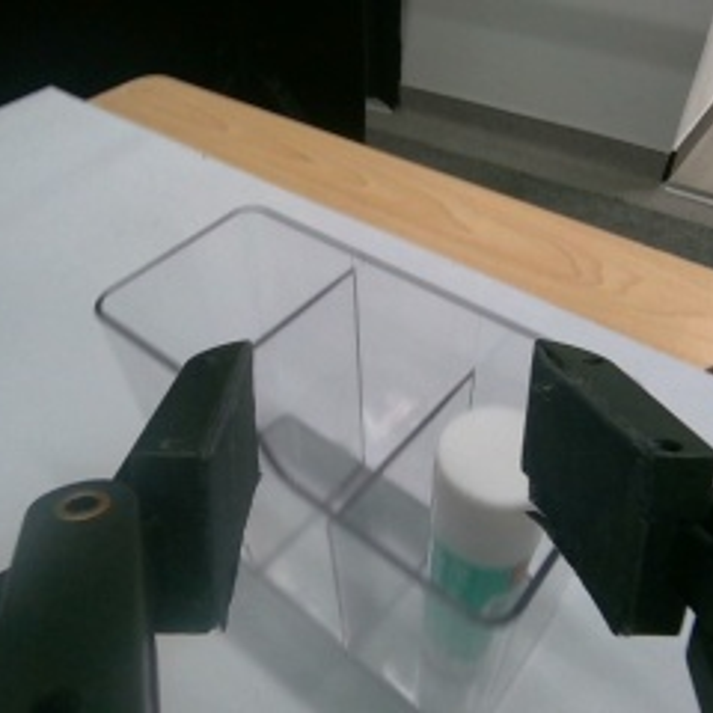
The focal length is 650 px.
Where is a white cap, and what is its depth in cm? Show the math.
Pixel: (485, 530)
Endpoints: (485, 408), (485, 565)
Apparent size = 565 - 408 = 157 px
Physical size ≈ 3.3 cm
Depth = focal length × physical size / apparent size = 650 × 3.3 / 157 = 13.7 cm
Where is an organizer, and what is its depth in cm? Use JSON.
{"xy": [381, 355], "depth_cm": 19.4}
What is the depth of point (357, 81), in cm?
130.9
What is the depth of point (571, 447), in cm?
8.6
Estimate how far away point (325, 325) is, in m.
0.183
